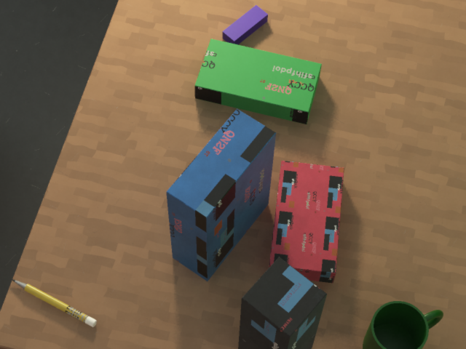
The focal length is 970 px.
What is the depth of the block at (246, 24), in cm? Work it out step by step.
Actual span ≈ 8.2 cm
Edge pixels: (226, 41), (264, 11)
Span in pixels = √((264 - 226)² + (41 - 11)²) = 48 px
Distance from the camera = focal length · actual span / span in pixels = 970 · 8.2 / 48 = 165.7 cm
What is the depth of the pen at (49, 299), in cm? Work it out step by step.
Actual span ≈ 14.0 cm
Edge pixels: (11, 279), (95, 324)
Span in pixels = √((95 - 11)² + (324 - 279)²) = 95 px
Distance from the camera = focal length · actual span / span in pixels = 970 · 14.0 / 95 = 142.9 cm
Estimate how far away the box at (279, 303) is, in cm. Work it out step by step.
Actual span ≈ 10.1 cm
Edge pixels: (241, 301), (322, 307)
Span in pixels = √((322 - 241)² + (307 - 301)²) = 81 px
Distance from the camera = focal length · actual span / span in pixels = 970 · 10.1 / 81 = 121.0 cm
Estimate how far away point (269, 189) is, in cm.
139.5
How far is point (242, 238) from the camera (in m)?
1.412
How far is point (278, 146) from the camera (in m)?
1.487
